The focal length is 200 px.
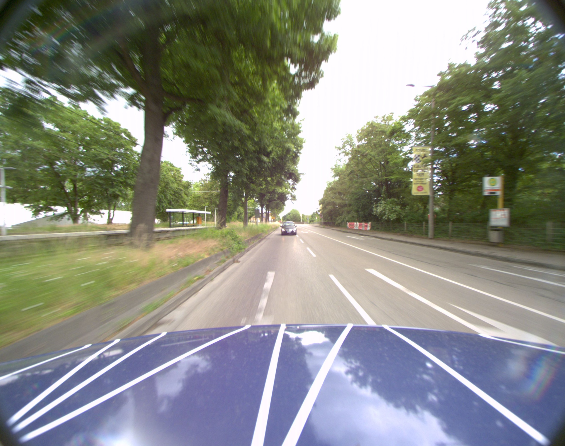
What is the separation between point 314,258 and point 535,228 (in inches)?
408

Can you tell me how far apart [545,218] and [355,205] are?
25.5 metres

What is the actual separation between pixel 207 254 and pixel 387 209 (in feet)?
58.7

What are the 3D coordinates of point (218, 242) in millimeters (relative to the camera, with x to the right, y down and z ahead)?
(-2960, 776, 8967)

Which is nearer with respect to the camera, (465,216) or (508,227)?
(508,227)

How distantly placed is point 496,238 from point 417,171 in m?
6.79

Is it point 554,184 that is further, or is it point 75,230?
point 75,230

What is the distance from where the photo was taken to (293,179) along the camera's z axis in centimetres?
1578

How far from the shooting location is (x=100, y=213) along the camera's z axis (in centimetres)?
2395

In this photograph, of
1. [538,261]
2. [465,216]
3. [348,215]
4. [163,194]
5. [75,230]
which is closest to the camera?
[538,261]

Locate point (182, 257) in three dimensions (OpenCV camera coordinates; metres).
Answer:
(-3.01, 0.95, 5.92)

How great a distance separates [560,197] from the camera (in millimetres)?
8206

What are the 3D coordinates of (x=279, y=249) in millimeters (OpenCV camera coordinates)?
(-233, 1464, 12063)

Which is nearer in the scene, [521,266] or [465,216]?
[521,266]

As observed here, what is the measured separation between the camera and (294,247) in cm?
1241

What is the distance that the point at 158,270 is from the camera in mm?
4584

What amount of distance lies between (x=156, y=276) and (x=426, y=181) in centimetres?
1743

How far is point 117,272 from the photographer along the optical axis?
3.53 metres

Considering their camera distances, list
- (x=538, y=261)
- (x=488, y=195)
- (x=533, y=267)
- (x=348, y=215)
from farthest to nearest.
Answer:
(x=348, y=215) > (x=488, y=195) > (x=538, y=261) > (x=533, y=267)

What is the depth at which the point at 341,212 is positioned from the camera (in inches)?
1490

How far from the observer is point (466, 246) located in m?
11.1

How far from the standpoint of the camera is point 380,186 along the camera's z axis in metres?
26.9

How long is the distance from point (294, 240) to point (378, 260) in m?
9.88
